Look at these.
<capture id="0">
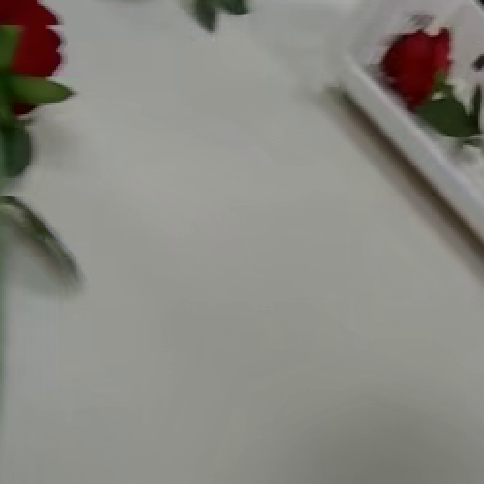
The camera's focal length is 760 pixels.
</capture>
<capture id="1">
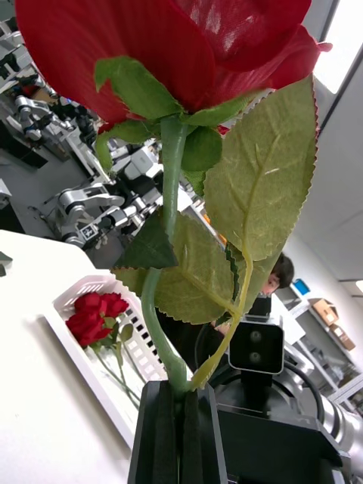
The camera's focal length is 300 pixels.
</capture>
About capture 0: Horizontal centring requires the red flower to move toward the left.
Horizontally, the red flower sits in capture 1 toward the left.
